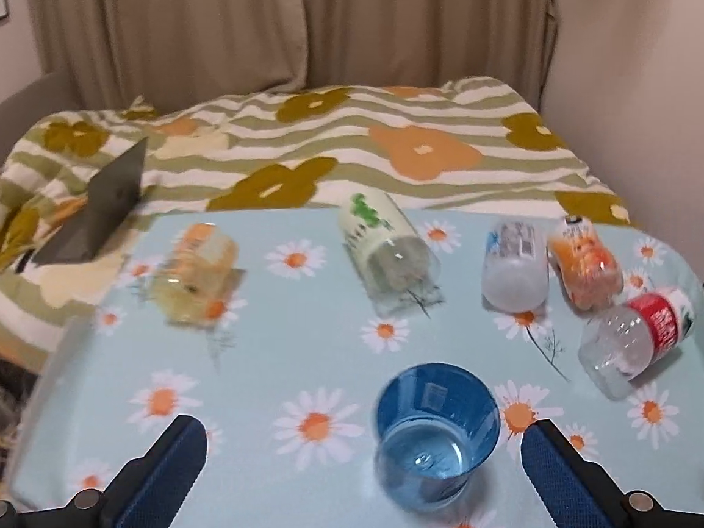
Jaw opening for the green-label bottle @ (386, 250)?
Maybe 2.4 inches.
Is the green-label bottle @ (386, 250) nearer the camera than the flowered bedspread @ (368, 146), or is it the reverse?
The green-label bottle, by the look of it.
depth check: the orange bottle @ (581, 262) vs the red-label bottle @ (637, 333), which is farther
The orange bottle.
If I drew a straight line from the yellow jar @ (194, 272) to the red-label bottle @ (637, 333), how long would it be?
They're about 14.8 inches apart.
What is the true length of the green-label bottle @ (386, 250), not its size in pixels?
4.6 inches, roughly.
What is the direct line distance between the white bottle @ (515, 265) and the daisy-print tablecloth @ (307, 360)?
I'd say 7.4 inches.
